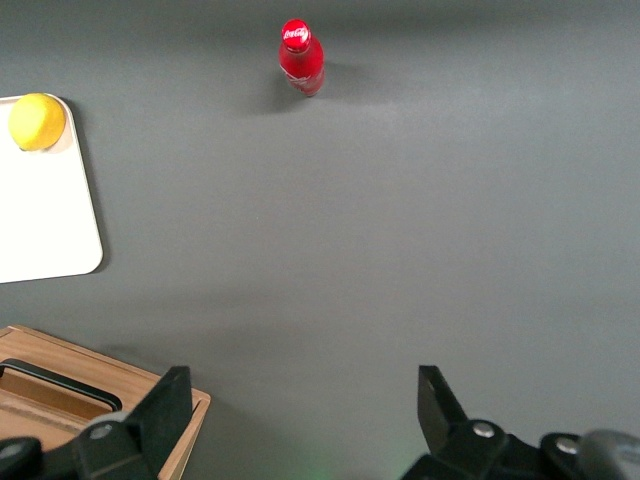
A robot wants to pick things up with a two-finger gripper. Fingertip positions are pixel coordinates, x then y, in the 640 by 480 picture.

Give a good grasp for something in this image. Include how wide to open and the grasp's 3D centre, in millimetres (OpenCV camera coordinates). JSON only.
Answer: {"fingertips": [[272, 68], [325, 27]], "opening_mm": 68, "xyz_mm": [-27, -202, 403]}

